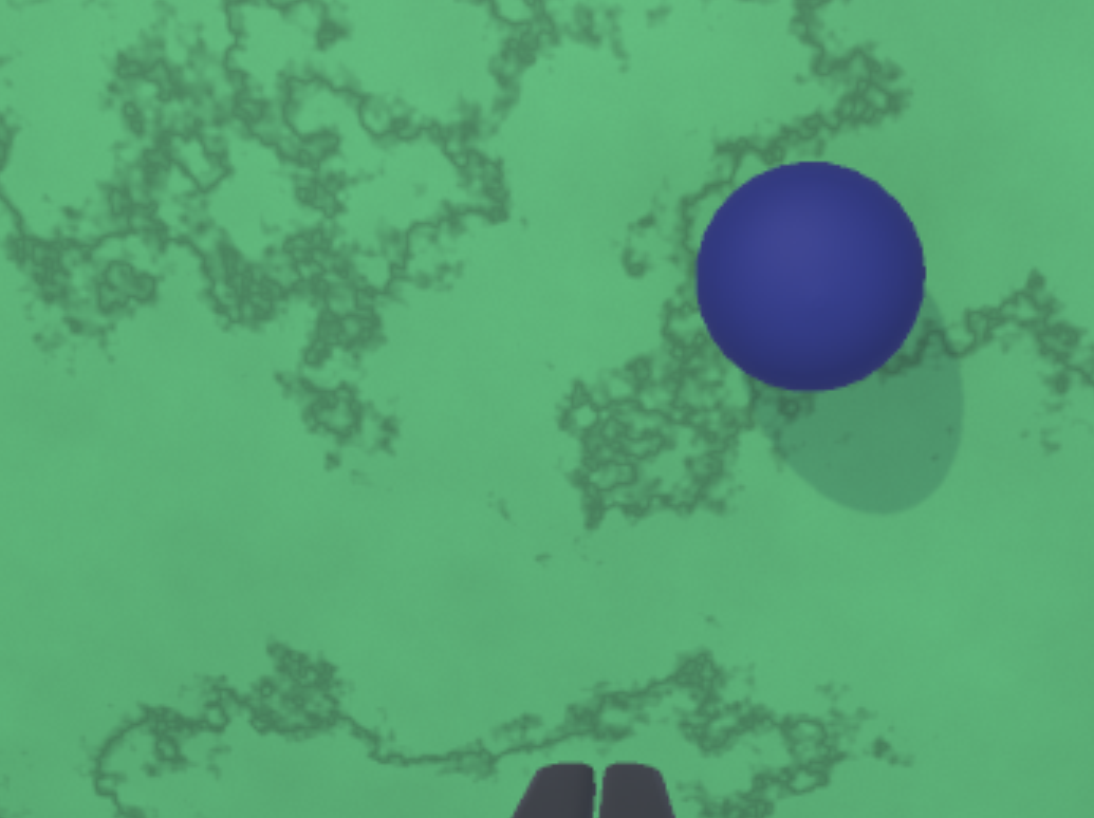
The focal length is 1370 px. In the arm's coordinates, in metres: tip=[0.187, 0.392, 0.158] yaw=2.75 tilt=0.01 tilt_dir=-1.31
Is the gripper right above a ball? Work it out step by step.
Ball: at (810, 277)
Going straight down, the gripper lands at: (644, 428)
Gap right in the picture ~ 0.031 m
Gap up in the picture ~ 0.041 m
Picture right, in the arm's axes = (cos(yaw), sin(yaw)) = (cos(2.75), sin(2.75)) = (-0.924, 0.382)
Picture up, in the arm's axes = (-sin(yaw), cos(yaw)) = (-0.382, -0.924)
Move = gap right * picture right + gap up * picture up = 0.031 * (-0.924, 0.382) + 0.041 * (-0.382, -0.924) = (-0.044, -0.026) m
Goal = tip + move = (0.187, 0.392) + (-0.044, -0.026) = (0.143, 0.366) m
Length of the move = sqrt((-0.044)**2 + (-0.026)**2) = 0.051 m
Lined up (within 0.02 m)? 0.051 >= 0.02, so no
